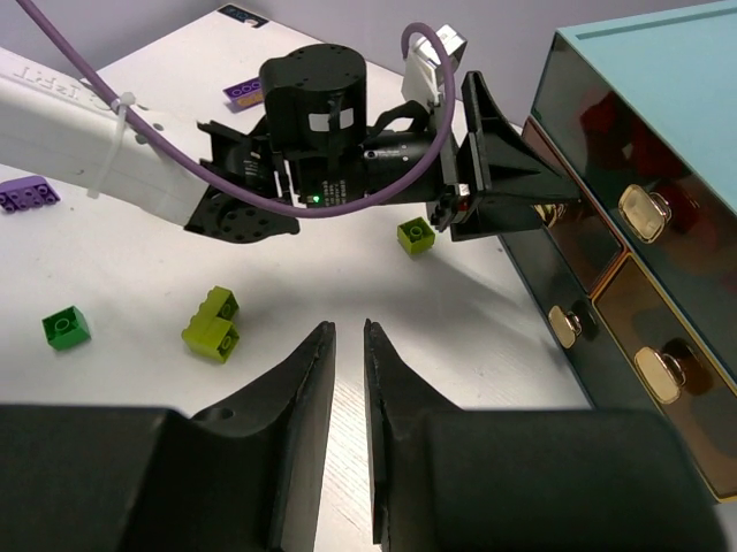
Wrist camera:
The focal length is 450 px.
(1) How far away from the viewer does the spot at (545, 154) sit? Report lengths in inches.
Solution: 15.8
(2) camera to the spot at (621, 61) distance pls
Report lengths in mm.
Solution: 325
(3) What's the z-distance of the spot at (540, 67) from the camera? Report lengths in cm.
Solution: 57.7
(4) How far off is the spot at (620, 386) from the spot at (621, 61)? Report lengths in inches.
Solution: 10.0
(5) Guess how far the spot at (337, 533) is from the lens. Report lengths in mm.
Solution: 360
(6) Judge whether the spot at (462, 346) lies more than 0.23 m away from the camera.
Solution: Yes.
